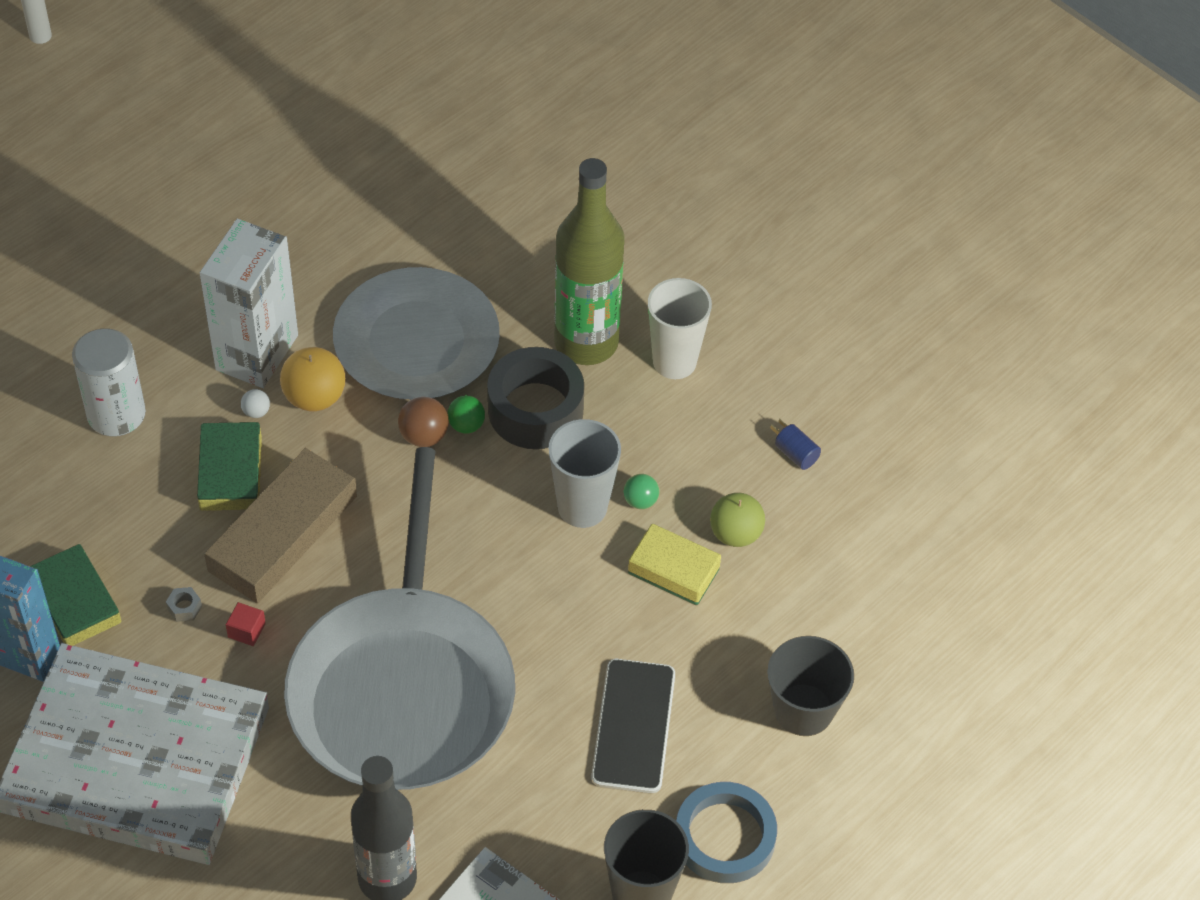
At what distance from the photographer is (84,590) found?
267.0cm

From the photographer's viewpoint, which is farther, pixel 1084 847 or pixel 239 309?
pixel 239 309

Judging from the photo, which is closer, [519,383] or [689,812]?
[689,812]

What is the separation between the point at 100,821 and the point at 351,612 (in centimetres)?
34.4

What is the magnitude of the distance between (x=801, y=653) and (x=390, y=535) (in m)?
0.48

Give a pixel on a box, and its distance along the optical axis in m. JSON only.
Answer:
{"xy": [249, 302], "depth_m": 2.731}

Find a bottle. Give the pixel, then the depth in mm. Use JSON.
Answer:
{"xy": [589, 273], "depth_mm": 2754}

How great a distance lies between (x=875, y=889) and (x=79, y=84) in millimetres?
1428

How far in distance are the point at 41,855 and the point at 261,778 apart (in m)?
0.23

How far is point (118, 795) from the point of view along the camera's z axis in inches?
99.35

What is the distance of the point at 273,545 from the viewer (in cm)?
269.5

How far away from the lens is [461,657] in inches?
104.78

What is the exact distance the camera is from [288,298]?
9.294 ft

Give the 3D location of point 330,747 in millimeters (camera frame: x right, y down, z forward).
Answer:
(-281, 310, 2595)

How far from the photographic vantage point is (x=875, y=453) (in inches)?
111.55

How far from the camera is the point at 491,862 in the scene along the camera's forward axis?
2517 mm

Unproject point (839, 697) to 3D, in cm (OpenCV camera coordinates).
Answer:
(25.1, 25.9, 261.0)

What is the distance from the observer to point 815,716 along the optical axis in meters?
2.57

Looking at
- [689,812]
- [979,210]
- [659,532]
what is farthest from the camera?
[979,210]
